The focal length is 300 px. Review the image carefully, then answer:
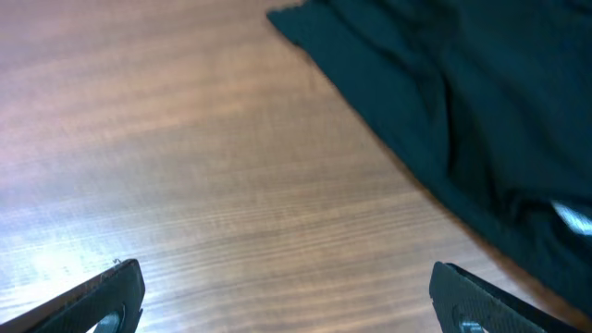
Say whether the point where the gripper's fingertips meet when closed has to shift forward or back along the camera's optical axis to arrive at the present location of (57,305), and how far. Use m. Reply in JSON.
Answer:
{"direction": "back", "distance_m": 0.031}

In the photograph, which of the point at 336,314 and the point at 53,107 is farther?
the point at 53,107

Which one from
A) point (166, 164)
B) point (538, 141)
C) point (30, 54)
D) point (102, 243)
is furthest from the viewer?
point (30, 54)

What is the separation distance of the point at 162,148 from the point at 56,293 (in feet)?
0.443

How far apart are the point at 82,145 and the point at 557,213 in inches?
15.38

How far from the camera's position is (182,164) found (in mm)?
266

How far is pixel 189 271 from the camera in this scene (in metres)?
0.217

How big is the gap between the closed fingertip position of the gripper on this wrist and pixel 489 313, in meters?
0.053

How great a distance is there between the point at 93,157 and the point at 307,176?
0.202 m

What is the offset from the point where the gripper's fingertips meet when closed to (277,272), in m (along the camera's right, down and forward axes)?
(-0.011, 0.040, 0.116)

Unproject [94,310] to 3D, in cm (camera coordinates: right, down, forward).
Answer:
(-4.8, 3.5, 7.1)

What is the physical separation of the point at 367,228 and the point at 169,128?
204mm

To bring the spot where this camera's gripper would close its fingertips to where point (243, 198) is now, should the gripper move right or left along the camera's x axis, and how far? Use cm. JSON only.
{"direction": "left", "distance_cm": 4.0}

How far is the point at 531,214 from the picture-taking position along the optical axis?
0.201 m

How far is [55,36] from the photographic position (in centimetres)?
39.1

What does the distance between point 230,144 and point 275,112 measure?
0.052 metres

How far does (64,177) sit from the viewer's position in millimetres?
272

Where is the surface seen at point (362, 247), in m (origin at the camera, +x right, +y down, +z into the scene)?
(0.049, 0.058, 0.214)

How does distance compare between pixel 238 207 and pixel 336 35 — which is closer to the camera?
pixel 238 207

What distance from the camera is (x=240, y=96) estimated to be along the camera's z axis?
0.301 meters

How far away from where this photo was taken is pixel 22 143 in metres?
0.298

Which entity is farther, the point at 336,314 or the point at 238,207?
the point at 238,207

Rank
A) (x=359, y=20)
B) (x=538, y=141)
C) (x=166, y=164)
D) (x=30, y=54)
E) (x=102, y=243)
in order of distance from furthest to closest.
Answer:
(x=30, y=54), (x=359, y=20), (x=166, y=164), (x=102, y=243), (x=538, y=141)

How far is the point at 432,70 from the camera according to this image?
249 millimetres

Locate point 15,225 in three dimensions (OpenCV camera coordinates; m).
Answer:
(-0.234, 0.050, 0.251)

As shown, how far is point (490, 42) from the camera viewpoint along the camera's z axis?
0.227 metres

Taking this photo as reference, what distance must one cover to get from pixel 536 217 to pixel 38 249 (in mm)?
371
